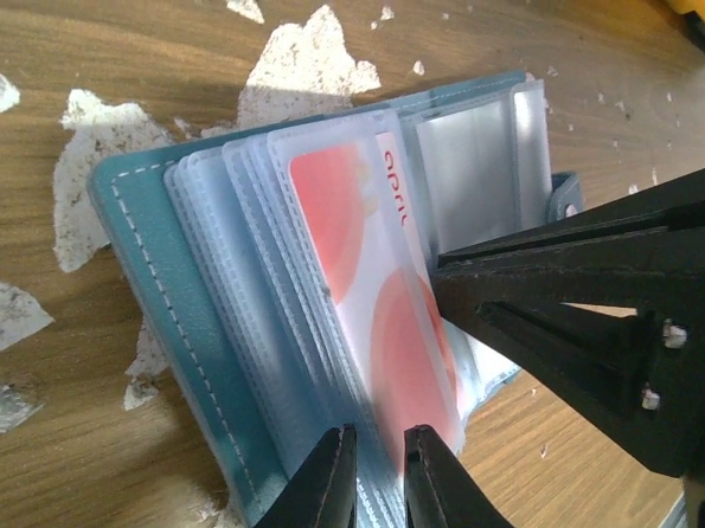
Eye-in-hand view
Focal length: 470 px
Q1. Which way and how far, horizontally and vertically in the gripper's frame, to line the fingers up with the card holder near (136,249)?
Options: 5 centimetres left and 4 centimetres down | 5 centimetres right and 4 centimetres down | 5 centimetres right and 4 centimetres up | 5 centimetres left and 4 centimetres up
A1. 5 centimetres left and 4 centimetres up

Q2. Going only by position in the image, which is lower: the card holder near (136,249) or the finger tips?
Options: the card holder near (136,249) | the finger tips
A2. the finger tips

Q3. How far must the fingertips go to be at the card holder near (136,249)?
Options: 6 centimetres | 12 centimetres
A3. 6 centimetres

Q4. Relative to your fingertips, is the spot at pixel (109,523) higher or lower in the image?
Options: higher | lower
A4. lower

